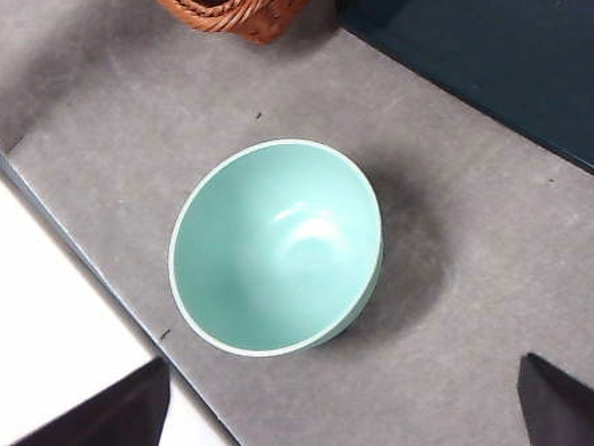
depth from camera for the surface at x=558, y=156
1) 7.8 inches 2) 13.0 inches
2
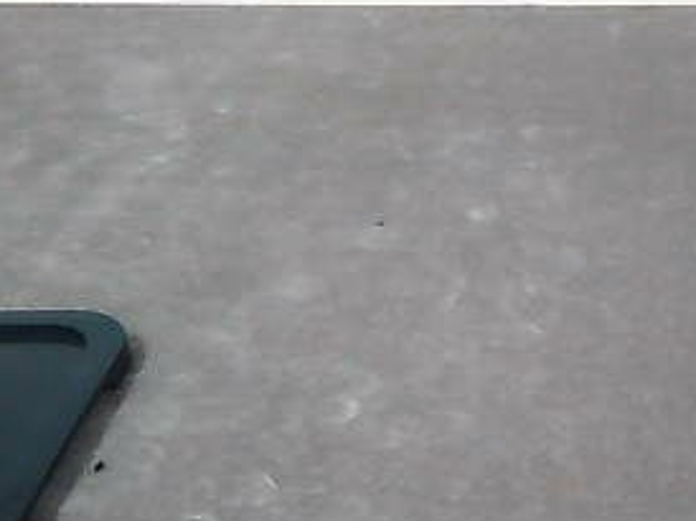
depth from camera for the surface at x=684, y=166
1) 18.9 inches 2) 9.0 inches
1
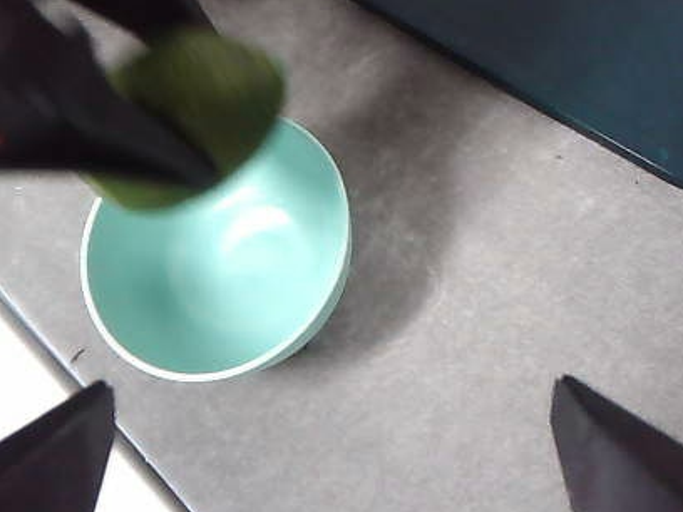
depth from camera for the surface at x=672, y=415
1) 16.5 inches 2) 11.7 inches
2
